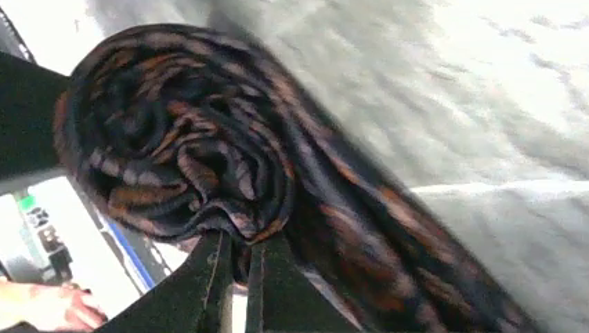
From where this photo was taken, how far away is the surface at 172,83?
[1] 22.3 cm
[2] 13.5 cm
2
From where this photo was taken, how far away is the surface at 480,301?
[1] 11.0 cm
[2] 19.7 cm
1
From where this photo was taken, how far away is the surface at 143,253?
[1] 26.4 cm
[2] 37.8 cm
2
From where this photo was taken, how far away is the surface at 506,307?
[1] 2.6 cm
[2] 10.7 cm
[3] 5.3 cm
2
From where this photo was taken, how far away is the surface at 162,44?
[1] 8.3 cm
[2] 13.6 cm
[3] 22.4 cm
2
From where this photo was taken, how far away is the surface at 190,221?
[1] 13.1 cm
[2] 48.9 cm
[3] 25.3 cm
1
